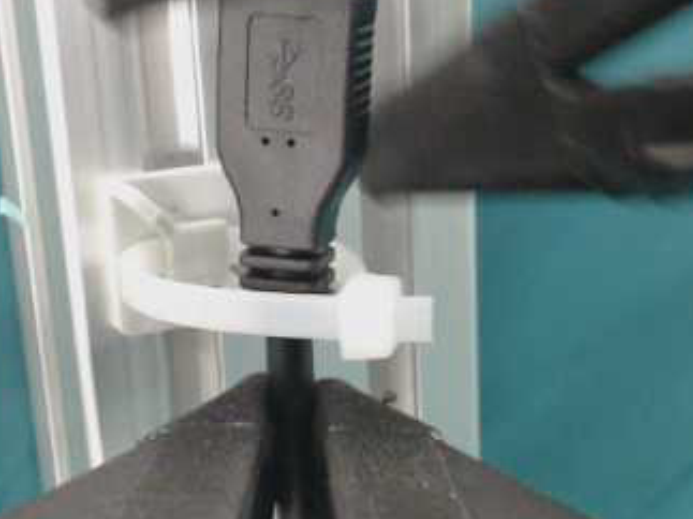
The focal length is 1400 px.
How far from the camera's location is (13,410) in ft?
0.649

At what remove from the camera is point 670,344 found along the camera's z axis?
253mm

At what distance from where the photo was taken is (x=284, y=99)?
15.0 centimetres

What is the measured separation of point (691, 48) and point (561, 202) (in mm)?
35

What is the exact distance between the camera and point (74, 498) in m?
0.103

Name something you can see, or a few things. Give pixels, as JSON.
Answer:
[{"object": "white translucent plastic ring", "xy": [249, 301]}, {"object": "USB cable", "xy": [279, 399]}]

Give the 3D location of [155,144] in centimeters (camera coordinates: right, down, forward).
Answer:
(-2.3, -1.4, 17.1)

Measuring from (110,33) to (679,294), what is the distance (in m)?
0.128

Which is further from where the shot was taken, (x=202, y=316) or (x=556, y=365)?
(x=556, y=365)

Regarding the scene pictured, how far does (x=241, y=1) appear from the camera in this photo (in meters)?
0.148

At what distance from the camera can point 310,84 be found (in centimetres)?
14.9

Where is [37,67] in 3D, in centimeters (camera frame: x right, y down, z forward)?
(-3.6, -2.2, 16.4)

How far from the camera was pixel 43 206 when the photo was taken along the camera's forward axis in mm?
176

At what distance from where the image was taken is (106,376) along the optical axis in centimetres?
17.3

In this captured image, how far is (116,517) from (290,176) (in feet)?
0.198

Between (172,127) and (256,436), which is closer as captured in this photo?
(256,436)

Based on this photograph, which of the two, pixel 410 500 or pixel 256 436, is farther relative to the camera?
pixel 256 436

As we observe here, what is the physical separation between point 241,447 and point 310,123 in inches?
1.60
